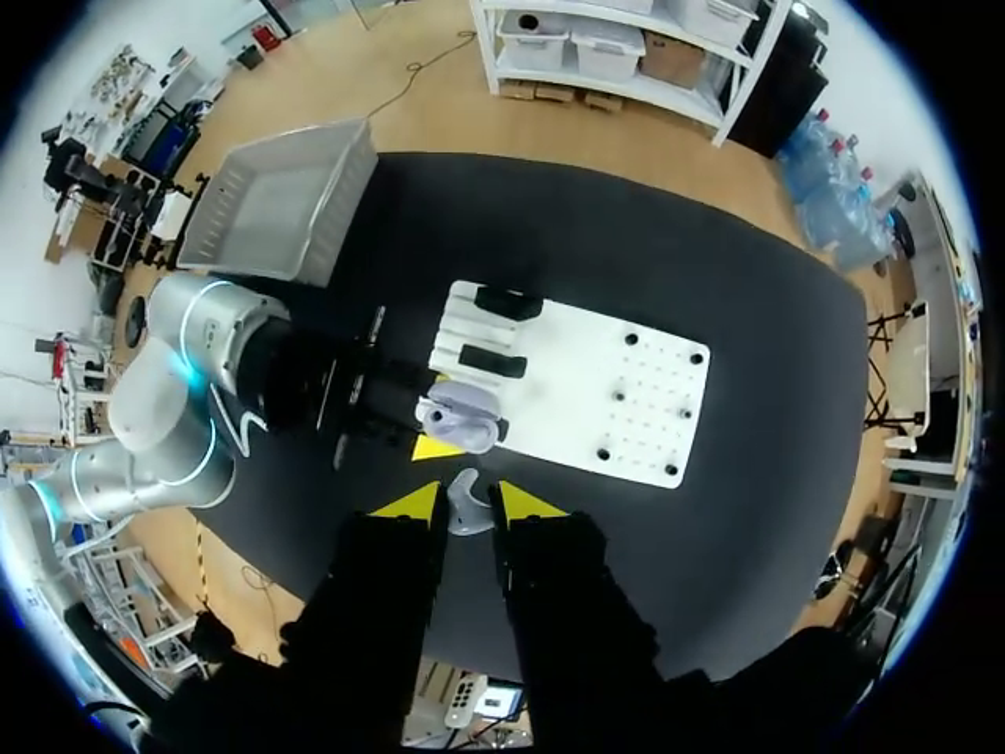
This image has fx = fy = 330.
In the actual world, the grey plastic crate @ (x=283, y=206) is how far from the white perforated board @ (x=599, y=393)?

That's roughly 53.7 cm.

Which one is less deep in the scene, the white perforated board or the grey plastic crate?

Looks like the white perforated board.

